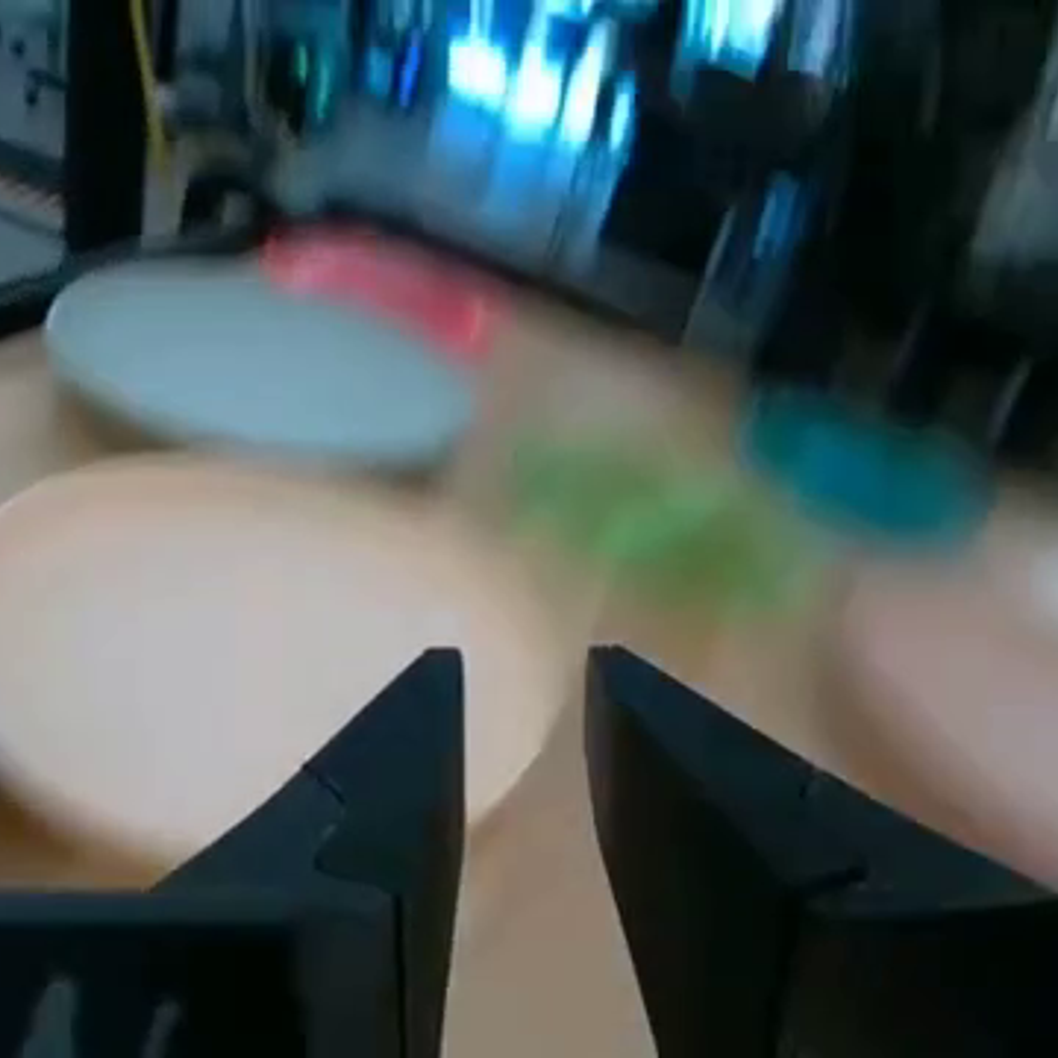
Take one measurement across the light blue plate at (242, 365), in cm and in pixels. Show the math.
Actual size ≈ 23.1 cm
Edges: (45, 331), (470, 390)
Size in the image = sqrt((470 - 45)^2 + (390 - 331)^2) = 429 px
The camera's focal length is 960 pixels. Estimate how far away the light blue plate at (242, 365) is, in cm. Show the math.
Distance = focal length * actual size / size in the image = 960 * 23.1 / 429 = 51.7 cm
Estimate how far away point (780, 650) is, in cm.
45.5
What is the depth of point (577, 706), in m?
0.368
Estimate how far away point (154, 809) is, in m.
0.264
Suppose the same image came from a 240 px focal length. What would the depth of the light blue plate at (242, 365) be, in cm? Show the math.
Distance = focal length * actual size / size in the image = 240 * 23.1 / 429 = 12.9 cm
